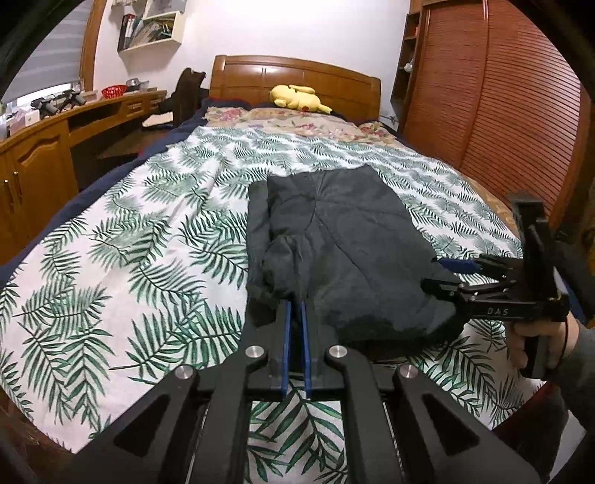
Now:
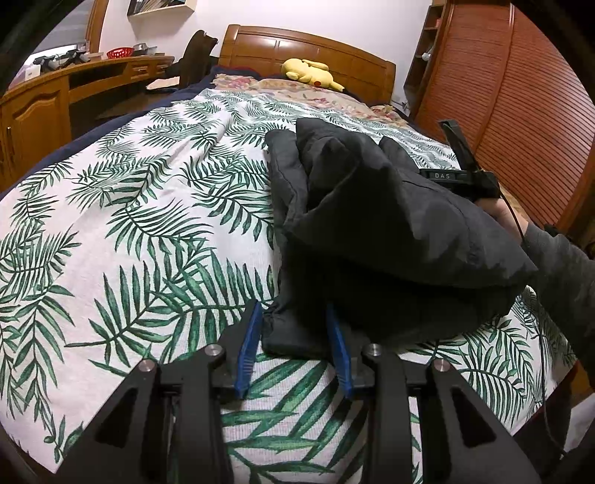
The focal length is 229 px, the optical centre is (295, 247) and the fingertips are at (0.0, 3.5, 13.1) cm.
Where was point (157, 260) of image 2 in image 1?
[169, 309]
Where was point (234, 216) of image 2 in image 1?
[222, 269]
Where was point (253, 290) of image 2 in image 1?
[235, 324]
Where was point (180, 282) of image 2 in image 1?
[185, 324]
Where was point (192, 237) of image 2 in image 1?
[191, 292]
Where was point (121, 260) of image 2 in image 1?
[143, 309]
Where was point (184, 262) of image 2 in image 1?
[187, 310]
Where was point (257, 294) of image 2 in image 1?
[237, 326]
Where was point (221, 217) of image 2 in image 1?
[212, 272]
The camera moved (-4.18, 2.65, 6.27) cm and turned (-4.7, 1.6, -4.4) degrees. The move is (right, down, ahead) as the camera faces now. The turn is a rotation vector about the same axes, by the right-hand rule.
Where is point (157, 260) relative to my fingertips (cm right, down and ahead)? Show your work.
In image 1: (169, 309)
Lens distortion: too large to triangulate
Depth by eye ≈ 13.8 cm
Right of the camera ≈ -9.6 cm
Down from the camera ≈ 0.9 cm
Offset = (right, down, depth) − fingertips = (-9.6, 0.9, 13.8) − (0.0, 3.5, 13.1) = (-9.6, -2.6, 0.7) cm
Between the fingers? no
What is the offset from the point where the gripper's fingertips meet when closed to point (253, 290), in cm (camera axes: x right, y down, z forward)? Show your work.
In image 1: (235, 324)
Lens distortion: too large to triangulate
Depth by eye ≈ 13.7 cm
Right of the camera = (x − centre x) × depth ÷ focal length = (253 − 295) × 13.7 ÷ 229 = -2.5 cm
Down from the camera = (y − centre y) × depth ÷ focal length = (290 − 247) × 13.7 ÷ 229 = 2.6 cm
Offset = (right, down, depth) − fingertips = (-2.5, 2.6, 13.7) − (0.0, 3.5, 13.1) = (-2.5, -0.9, 0.6) cm
Between the fingers? maybe
